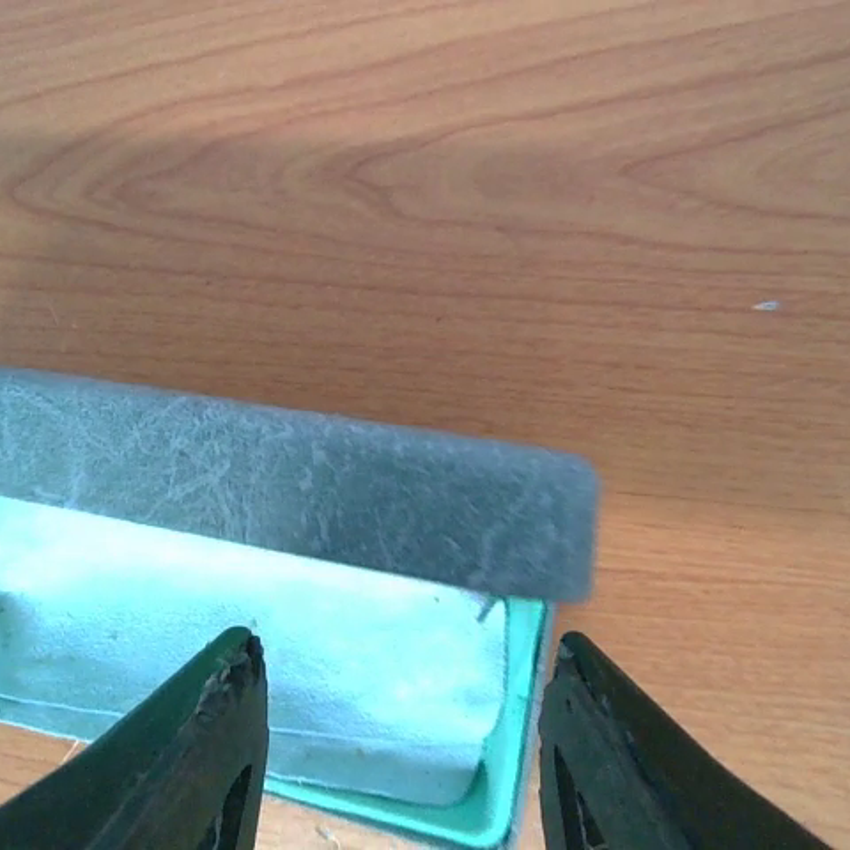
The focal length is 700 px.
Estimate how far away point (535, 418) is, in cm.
16.0
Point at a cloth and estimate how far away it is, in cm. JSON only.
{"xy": [87, 610], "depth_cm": 17.3}
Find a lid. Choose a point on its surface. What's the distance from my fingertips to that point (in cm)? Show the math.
Where the fingertips would meet: at (406, 657), depth ≈ 9.6 cm
Lid: at (464, 512), depth ≈ 7.8 cm
Forward = object depth − fingertip depth = 7.8 − 9.6 = -1.8 cm
Right of the fingertips ≈ 0.6 cm
Down from the fingertips ≈ -2.2 cm
Distance = √(forward² + right² + down²) = √((-1.8)² + 0.6² + (-2.2)²) = 2.9 cm
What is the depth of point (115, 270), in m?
0.186
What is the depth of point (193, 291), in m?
0.181
